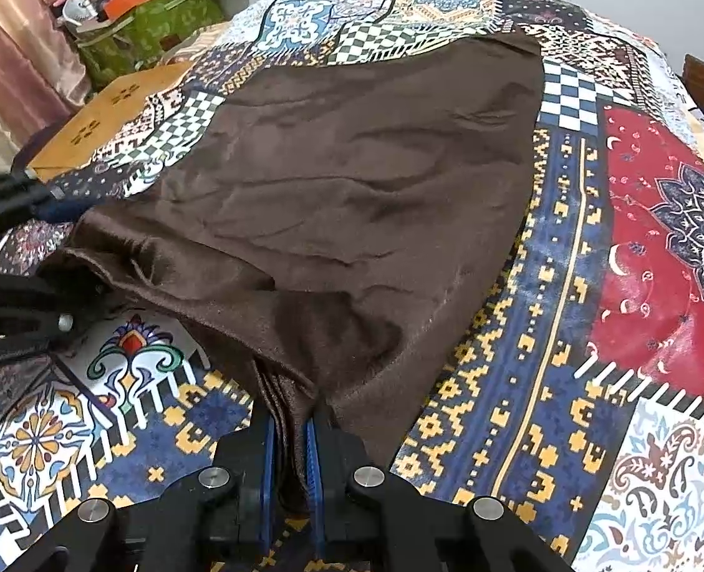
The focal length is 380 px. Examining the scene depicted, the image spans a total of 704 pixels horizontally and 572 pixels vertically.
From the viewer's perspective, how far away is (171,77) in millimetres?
654

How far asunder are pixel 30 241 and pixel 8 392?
271 mm

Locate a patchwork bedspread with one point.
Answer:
[670, 283]

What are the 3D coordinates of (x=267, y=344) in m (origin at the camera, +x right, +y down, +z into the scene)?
(-0.028, 0.019, 0.124)

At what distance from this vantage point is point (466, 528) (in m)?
0.065

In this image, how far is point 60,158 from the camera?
578 mm

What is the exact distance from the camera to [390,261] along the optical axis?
17.6 centimetres

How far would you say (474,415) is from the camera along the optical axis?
5.61 inches

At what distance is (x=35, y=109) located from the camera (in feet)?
3.652

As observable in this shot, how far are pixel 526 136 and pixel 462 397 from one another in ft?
0.534

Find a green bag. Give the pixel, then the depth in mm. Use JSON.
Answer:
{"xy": [146, 26], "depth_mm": 1066}

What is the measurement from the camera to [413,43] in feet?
1.248

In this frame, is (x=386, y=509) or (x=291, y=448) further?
(x=291, y=448)

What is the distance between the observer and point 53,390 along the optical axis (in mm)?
136

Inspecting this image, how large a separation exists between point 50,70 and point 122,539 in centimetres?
197.6

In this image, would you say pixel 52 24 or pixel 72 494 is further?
pixel 52 24

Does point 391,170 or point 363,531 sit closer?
point 363,531

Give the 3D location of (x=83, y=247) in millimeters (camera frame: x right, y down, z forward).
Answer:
(-124, -20, 149)

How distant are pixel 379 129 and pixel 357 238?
0.261 feet
